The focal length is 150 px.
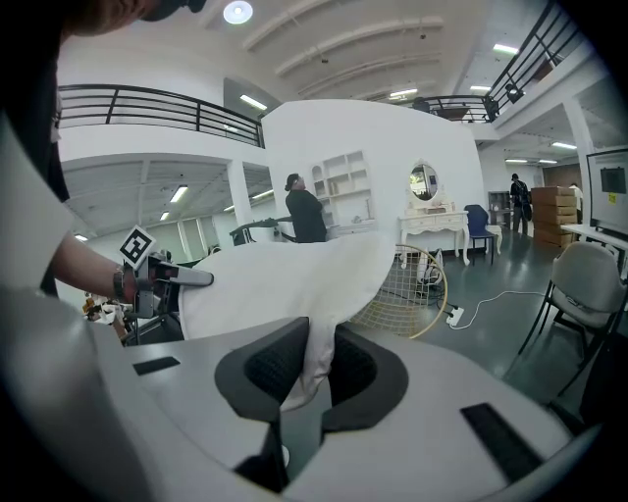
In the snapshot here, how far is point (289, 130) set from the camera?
2642 millimetres

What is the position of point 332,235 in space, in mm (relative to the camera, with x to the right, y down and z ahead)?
(257, -171, 2246)

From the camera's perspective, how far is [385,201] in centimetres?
224.0

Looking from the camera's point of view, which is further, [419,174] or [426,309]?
[419,174]

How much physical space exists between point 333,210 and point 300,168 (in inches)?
44.91

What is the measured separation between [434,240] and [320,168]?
228.6 cm

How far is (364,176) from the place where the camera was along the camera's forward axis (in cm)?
227.5

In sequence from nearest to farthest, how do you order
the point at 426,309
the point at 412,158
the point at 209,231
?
the point at 426,309 → the point at 412,158 → the point at 209,231

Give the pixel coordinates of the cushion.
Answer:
[286, 275]

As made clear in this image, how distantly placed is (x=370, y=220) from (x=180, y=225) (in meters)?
7.437

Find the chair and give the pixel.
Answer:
(478,221)

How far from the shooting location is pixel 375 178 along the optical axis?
2209 millimetres

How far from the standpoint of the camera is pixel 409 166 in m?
1.911

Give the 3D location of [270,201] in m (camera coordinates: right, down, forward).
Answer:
(-1.817, -1.840, 5.705)

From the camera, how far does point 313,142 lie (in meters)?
2.496

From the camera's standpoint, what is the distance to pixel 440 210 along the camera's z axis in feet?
5.512

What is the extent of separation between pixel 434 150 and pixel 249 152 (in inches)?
134.20

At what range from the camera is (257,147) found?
286.1 cm

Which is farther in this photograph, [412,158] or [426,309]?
[412,158]
